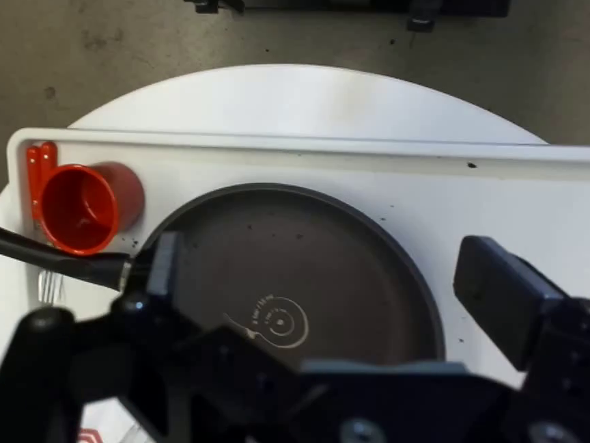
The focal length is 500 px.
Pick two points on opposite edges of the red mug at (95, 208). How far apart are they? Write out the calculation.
True size ≈ 10.7 cm
Opposite edges: (38, 212), (143, 205)
Size in pixels = √((143 − 38)² + (212 − 205)²) = 105 px
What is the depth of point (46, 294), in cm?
62.5
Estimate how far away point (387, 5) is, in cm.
106.0
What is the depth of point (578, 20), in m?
1.003
